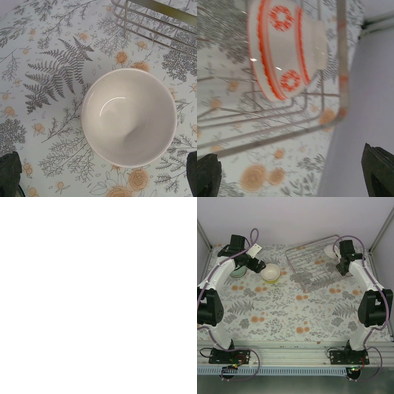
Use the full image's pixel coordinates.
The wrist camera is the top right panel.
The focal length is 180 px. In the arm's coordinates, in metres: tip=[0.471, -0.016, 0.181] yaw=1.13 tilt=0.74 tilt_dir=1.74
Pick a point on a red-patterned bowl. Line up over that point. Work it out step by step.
Red-patterned bowl: at (285, 49)
Going straight down, the gripper lands at: (216, 121)
Gap right in the picture ≈ 0.032 m
Gap up in the picture ≈ 0.075 m
Picture right, in the arm's axes = (cos(yaw), sin(yaw)) = (cos(1.13), sin(1.13)) = (0.427, 0.904)
Picture up, in the arm's axes = (-sin(yaw), cos(yaw)) = (-0.904, 0.427)
Move = gap right × picture right + gap up × picture up = 0.032 × (0.427, 0.904) + 0.075 × (-0.904, 0.427) = (-0.054, 0.061) m
Goal = tip + move = (0.471, -0.016) + (-0.054, 0.061) = (0.417, 0.045) m
Length of the move = √((-0.054)² + 0.061²) = 0.081 m
Already lined up (within 0.02 m)? 0.081 ≥ 0.02, so no
